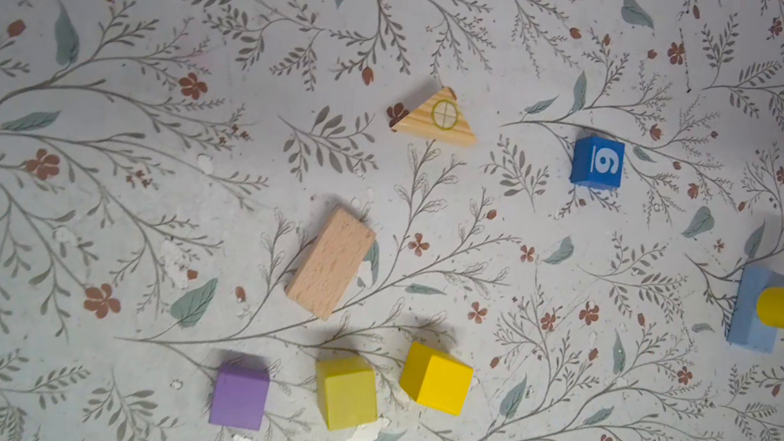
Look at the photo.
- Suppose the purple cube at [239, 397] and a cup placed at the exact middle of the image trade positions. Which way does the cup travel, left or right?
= left
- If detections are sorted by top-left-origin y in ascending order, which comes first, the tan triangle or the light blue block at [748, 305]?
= the tan triangle
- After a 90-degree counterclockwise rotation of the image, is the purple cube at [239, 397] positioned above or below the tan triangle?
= below
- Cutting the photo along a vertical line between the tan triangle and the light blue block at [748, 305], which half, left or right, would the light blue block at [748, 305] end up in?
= right
